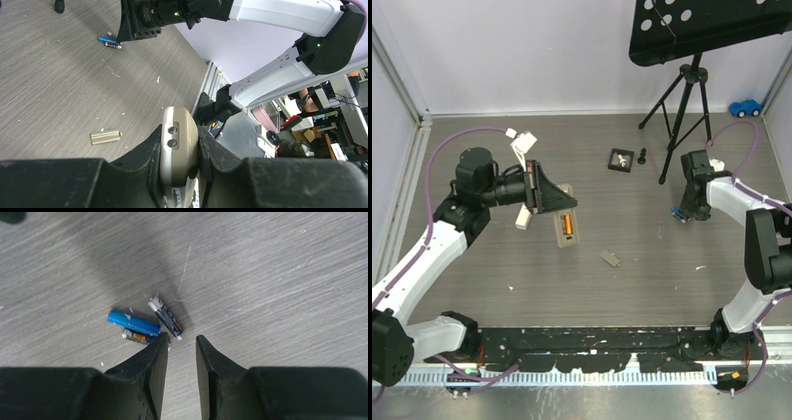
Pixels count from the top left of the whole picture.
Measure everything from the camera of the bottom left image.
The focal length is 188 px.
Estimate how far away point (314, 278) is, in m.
0.154
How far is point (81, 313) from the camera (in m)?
0.155
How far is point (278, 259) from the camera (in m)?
0.147
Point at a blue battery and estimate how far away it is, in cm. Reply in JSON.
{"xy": [134, 323], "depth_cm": 15.1}
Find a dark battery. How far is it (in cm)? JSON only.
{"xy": [167, 318], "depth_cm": 15.3}
